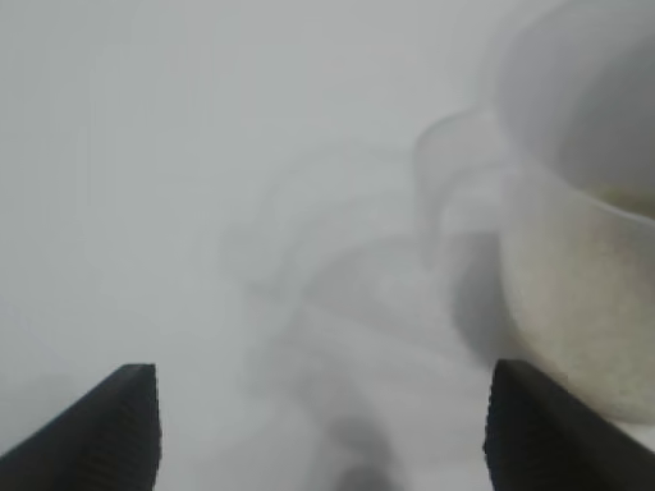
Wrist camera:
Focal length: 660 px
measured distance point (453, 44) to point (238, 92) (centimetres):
9
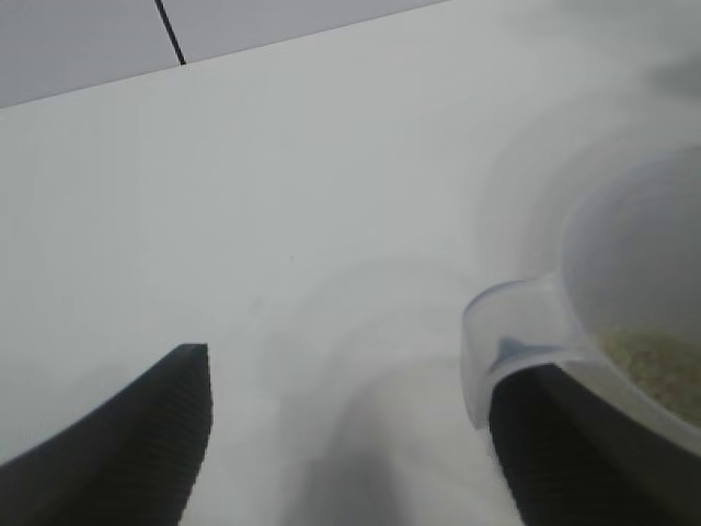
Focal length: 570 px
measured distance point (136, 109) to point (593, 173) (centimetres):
25
